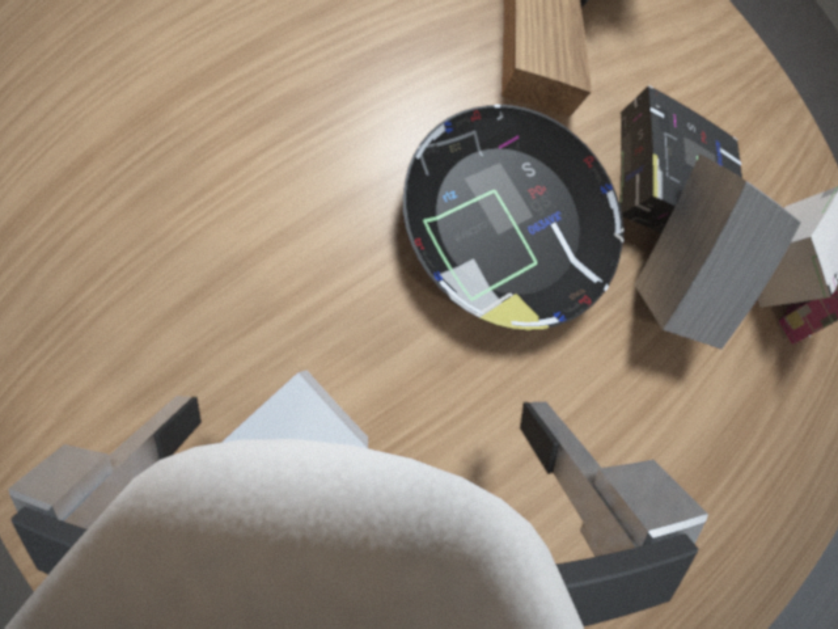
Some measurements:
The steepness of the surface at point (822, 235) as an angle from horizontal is 1°.
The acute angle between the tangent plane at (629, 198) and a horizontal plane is 90°.
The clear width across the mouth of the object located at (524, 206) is 10.0 centimeters.
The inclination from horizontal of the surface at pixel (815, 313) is 90°.
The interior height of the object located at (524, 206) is 1.5 centimeters.
